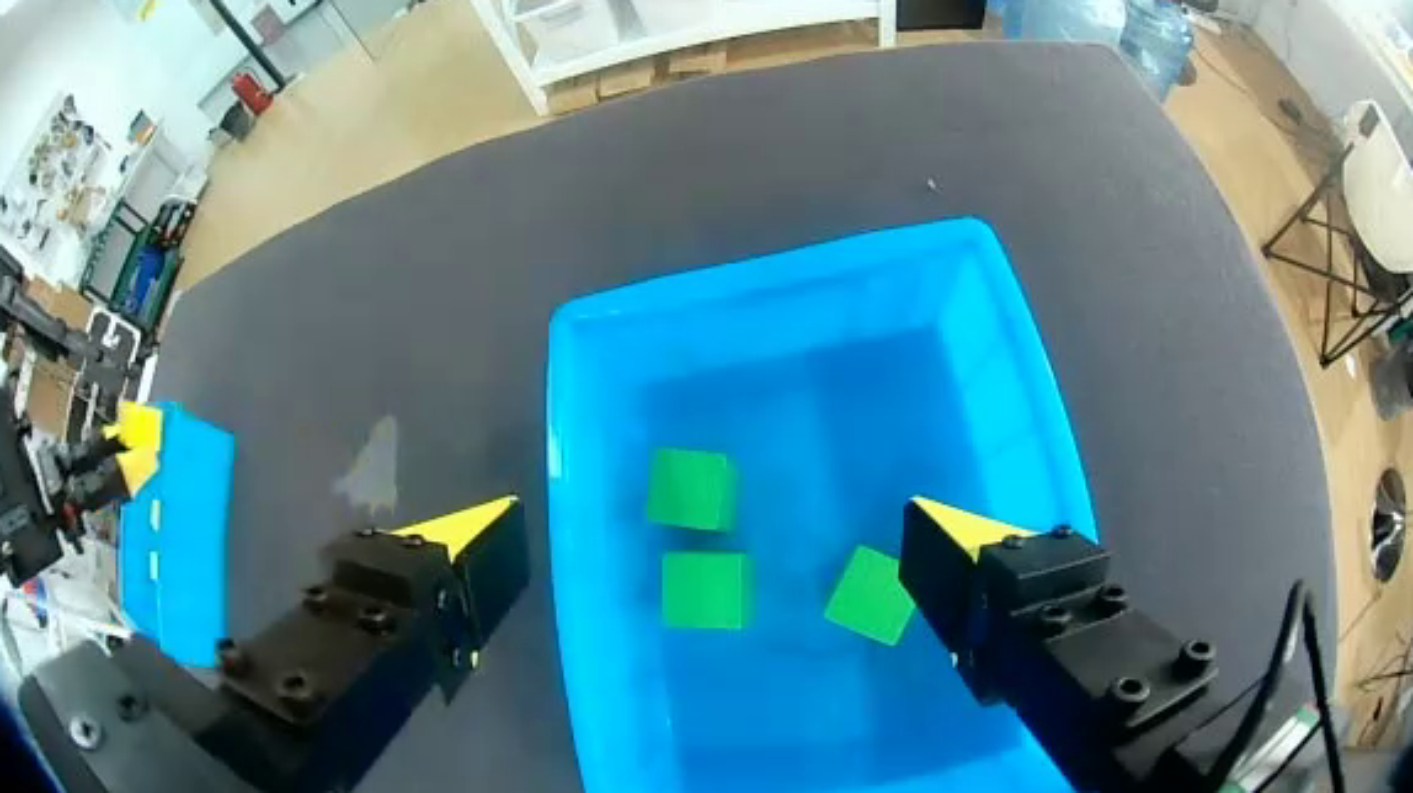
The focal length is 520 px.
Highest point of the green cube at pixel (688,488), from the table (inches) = 1.4
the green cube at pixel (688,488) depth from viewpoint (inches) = 7.5
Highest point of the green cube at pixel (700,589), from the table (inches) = 1.5
